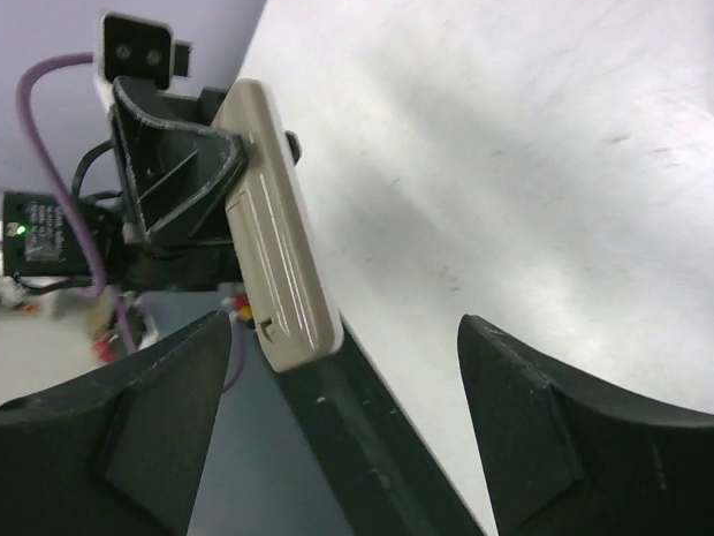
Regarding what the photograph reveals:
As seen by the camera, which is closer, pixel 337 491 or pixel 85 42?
pixel 337 491

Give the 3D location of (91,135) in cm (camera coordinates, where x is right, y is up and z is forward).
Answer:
(-37.8, 18.9, 63.4)

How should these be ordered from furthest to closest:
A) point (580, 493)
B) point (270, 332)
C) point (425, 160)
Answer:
1. point (425, 160)
2. point (270, 332)
3. point (580, 493)

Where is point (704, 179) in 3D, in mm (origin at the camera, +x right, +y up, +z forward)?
(191, 49, 249)

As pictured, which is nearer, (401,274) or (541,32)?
(541,32)

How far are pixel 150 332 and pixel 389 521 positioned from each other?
60.6 cm

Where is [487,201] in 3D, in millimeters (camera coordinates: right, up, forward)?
(99, 51, 345)

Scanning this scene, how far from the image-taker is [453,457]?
1.189 ft

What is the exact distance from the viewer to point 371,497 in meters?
0.423

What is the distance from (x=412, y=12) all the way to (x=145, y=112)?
27.3cm

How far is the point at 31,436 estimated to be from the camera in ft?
0.185

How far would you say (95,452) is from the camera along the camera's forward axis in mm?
70

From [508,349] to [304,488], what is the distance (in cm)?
45.9

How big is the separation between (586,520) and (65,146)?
743 millimetres

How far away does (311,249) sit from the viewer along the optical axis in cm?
18.7

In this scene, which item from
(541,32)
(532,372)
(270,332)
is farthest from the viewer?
(541,32)

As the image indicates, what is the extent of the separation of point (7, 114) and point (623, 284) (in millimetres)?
702

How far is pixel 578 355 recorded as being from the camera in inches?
11.60

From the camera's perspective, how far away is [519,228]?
1.069 ft

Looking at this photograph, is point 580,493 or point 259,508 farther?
point 259,508

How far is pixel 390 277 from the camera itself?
0.415 metres

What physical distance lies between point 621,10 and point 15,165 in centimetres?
71.7

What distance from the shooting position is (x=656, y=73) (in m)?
0.266
